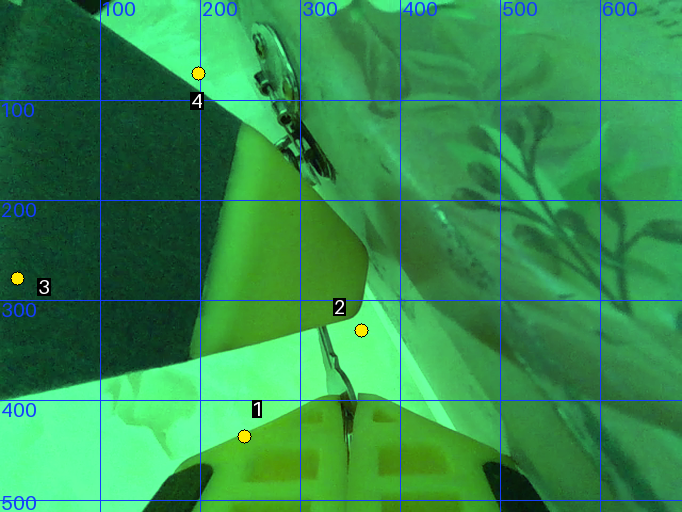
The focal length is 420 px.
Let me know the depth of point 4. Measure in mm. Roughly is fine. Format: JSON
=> {"answer_mm": 253}
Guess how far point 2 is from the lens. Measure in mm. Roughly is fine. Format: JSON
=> {"answer_mm": 158}
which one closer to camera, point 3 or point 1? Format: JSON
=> {"answer": "point 3"}
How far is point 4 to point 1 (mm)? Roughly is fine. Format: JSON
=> {"answer_mm": 241}
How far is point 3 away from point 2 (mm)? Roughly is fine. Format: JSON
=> {"answer_mm": 121}
